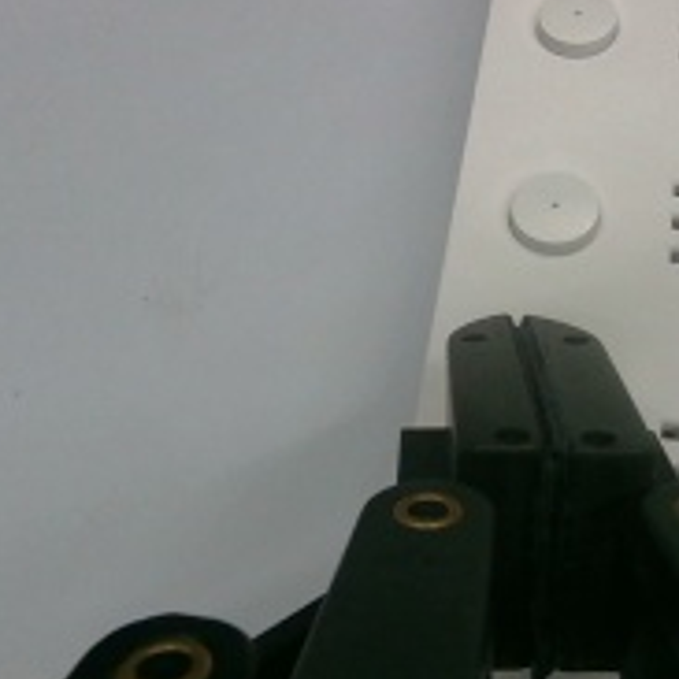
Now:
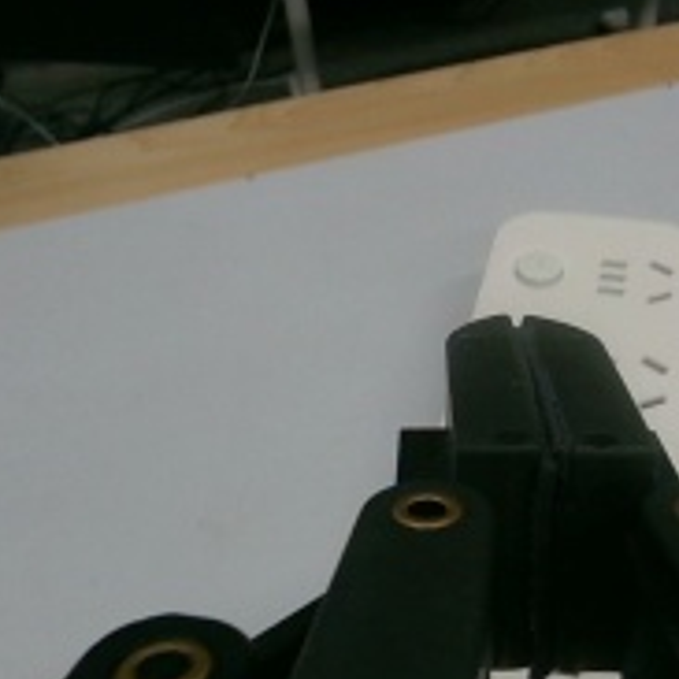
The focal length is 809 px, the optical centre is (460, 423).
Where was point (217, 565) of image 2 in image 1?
[178, 356]
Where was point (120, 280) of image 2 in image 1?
out of view
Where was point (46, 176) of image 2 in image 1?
out of view
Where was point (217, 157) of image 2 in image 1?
out of view
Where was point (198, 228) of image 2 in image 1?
out of view
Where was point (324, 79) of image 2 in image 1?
out of view
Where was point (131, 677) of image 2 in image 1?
on the gripper
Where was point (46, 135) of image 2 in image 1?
out of view
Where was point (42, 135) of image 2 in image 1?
out of view
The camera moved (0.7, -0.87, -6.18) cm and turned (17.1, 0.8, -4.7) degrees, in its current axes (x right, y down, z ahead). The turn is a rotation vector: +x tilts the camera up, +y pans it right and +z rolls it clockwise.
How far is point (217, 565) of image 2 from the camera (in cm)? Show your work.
Match in image 1: (178, 356)
Lens distortion: small
Corrected for the turn = (178, 356) rotated by (-17.1, -0.8, 4.7) degrees = (157, 576)
Disparity in x = 157 - 217 = -60 px
Pixels from centre = 157 - 460 = -303 px
Depth = (focal length * move right - pixels from centre * move ahead) / disparity = (809 * 0.7 - (-303) * (-6.18)) / (-60) = (566.3 - 1872.54) / (-60) = -1306.24 / (-60) = 21.8 cm
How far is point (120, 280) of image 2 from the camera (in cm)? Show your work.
Match in image 1: out of view, so can't triangulate
Depth by eye ~ 31.1 cm
